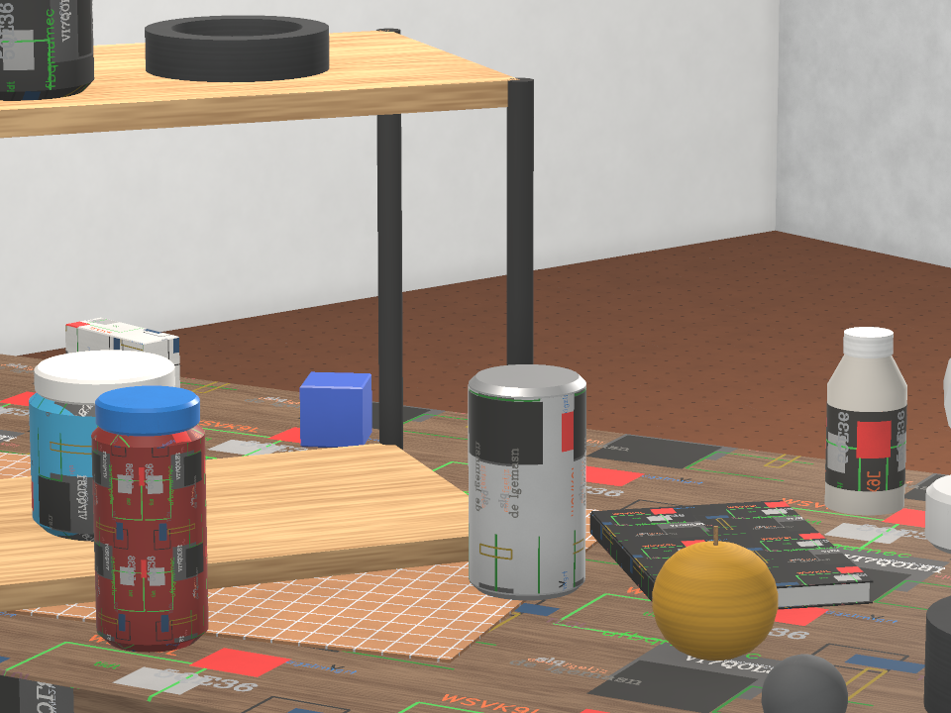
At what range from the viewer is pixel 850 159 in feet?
20.00

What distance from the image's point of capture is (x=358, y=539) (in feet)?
6.79

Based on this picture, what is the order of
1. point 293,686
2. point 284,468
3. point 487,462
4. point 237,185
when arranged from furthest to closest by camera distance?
point 237,185 → point 284,468 → point 487,462 → point 293,686

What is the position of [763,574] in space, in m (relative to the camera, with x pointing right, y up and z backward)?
(0.151, -0.115, -1.884)

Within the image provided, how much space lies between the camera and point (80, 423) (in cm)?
204.3

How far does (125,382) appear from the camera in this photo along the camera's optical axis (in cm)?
204.4

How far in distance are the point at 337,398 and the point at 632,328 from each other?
318.2cm

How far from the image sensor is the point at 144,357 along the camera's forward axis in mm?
2097

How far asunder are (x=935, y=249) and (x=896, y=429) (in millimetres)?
3833

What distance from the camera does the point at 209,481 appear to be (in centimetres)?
219.4

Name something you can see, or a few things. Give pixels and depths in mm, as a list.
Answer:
- jar (150, 519): 1887 mm
- can (527, 481): 1982 mm

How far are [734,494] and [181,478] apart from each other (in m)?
0.46

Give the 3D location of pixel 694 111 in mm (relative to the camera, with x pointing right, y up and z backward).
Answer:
(373, 417, -6096)

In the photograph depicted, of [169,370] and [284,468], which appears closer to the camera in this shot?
[169,370]

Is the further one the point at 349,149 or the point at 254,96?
the point at 349,149

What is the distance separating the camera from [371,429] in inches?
93.65

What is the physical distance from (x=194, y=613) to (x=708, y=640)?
27.5 centimetres

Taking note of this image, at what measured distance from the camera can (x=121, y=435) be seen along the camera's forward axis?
6.184 ft
